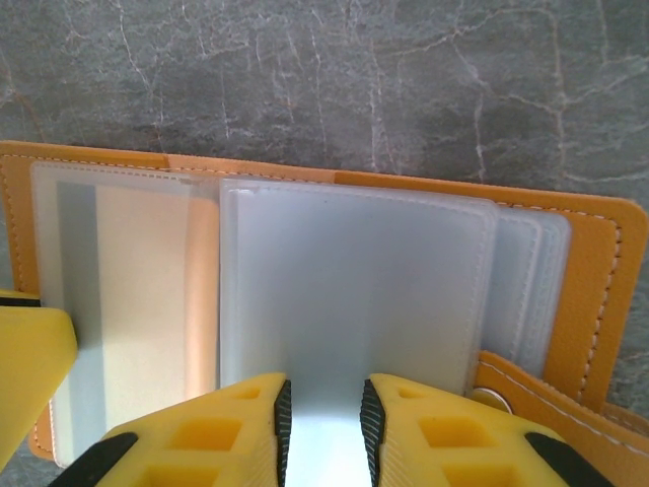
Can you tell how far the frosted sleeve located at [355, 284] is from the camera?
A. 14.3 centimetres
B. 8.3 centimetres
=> B.
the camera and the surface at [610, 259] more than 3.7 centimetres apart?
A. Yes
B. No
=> A.
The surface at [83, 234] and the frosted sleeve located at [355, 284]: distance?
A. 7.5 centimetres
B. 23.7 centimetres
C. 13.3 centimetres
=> A.
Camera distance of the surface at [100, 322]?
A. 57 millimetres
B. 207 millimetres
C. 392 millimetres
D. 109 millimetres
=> D.
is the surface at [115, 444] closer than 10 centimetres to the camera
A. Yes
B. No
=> A.
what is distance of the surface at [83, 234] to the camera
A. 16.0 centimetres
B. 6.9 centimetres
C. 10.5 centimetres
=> C.
